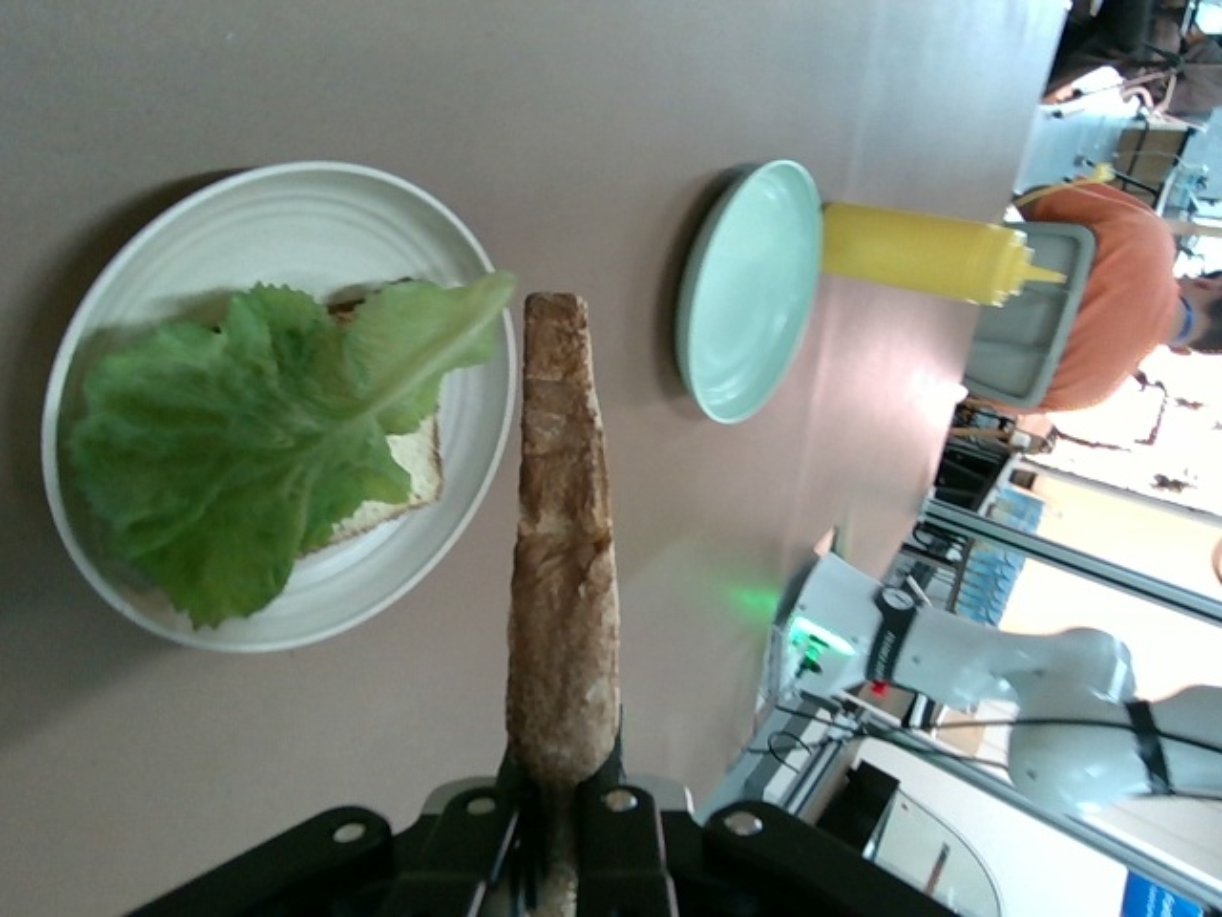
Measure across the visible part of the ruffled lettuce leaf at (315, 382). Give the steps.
Actual size ≈ 14.2 cm
Edges: (107, 540), (439, 289)
Apparent size = √((439 - 107)² + (540 - 289)²) = 416 px
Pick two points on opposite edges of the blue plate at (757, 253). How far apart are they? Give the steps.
Actual size ≈ 19.3 cm
Edges: (711, 417), (784, 162)
Apparent size = √((784 - 711)² + (417 - 162)²) = 265 px
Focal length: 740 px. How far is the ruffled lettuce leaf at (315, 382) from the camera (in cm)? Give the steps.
Distance from the camera = focal length × actual size / apparent size = 740 × 14.2 / 416 = 25.3 cm
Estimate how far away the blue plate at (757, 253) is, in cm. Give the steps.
Distance from the camera = focal length × actual size / apparent size = 740 × 19.3 / 265 = 53.9 cm
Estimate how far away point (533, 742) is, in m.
0.124
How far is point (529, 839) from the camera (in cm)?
12.7
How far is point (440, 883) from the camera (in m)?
0.091
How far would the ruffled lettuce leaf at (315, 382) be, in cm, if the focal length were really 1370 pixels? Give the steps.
Distance from the camera = focal length × actual size / apparent size = 1370 × 14.2 / 416 = 46.8 cm
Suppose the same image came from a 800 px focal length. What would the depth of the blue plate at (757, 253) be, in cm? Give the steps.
Distance from the camera = focal length × actual size / apparent size = 800 × 19.3 / 265 = 58.3 cm
